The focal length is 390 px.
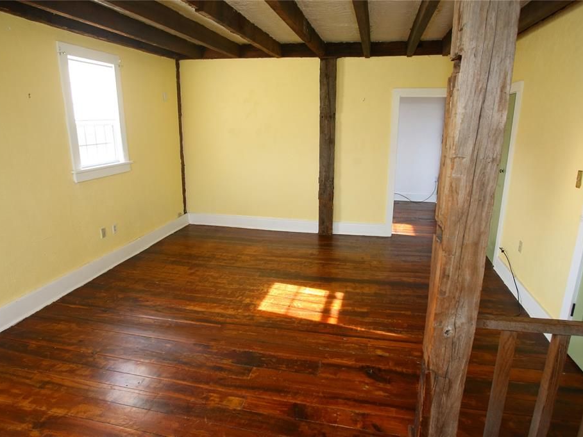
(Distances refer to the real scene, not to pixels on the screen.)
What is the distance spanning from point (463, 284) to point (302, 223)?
4254 millimetres

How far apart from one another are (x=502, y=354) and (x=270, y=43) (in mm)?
4105

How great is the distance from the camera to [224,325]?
3.21m

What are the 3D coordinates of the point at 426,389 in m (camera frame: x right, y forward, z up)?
(0.60, 1.72, -0.76)

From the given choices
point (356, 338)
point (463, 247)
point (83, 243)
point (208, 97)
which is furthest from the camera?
point (208, 97)

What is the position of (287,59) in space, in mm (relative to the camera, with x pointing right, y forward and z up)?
(-62, 5258, 2158)

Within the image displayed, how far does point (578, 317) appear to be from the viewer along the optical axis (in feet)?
8.85

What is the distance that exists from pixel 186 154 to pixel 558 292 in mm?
4915

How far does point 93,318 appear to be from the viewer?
10.8ft

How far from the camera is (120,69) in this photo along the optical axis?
4.34m

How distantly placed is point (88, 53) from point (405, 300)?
3.92m

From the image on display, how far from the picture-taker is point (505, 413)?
228cm

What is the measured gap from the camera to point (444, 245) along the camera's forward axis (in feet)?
4.98

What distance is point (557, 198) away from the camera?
299cm

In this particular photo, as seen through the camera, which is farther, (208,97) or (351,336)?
(208,97)

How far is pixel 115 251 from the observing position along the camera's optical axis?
175 inches

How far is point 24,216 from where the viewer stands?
3276mm

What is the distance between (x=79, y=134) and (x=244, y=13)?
206 cm

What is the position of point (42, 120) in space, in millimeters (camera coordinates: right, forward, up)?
(-2197, 3394, 863)

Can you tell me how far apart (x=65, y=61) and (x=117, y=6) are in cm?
110

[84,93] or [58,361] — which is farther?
[84,93]

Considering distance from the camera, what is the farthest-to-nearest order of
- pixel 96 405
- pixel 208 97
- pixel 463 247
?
pixel 208 97, pixel 96 405, pixel 463 247
